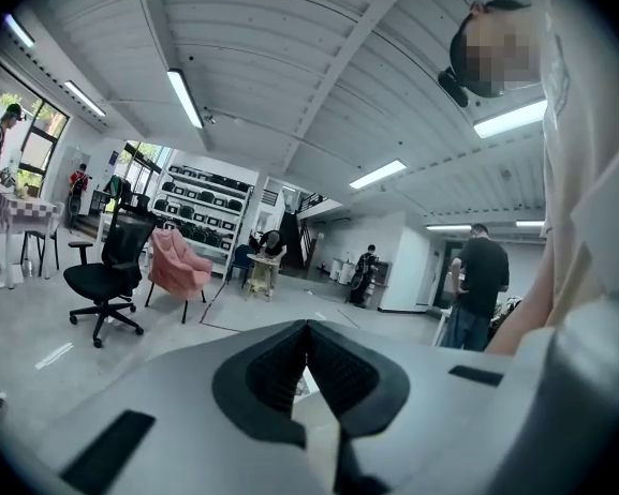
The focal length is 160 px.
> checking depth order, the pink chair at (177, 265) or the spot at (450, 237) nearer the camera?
pink chair at (177, 265)
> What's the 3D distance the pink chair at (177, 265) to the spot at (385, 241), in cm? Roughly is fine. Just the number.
456
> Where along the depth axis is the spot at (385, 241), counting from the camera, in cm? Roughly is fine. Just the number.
431
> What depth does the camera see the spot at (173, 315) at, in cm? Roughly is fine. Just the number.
136
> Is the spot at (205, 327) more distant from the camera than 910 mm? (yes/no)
Yes
